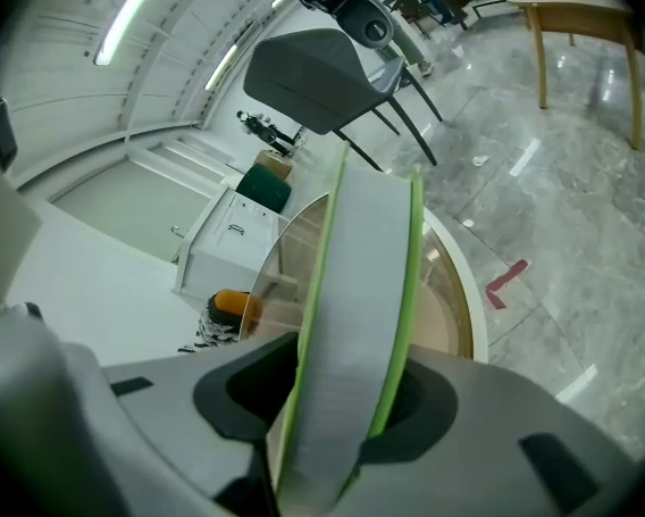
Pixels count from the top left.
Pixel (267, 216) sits 1.66 m from the camera.
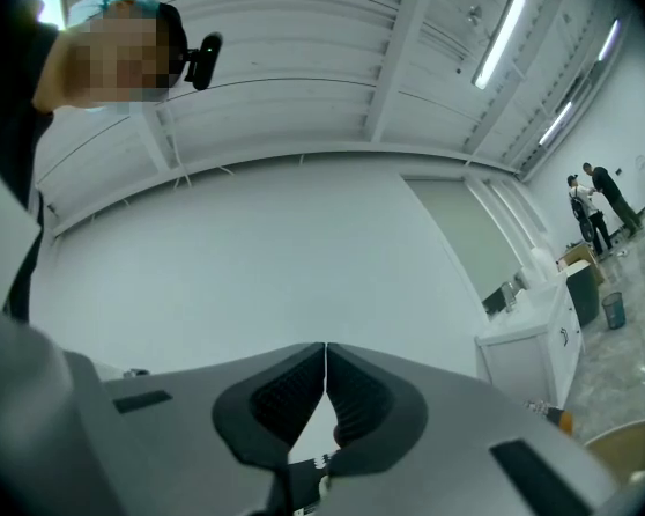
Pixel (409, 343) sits 0.89 m from the camera.
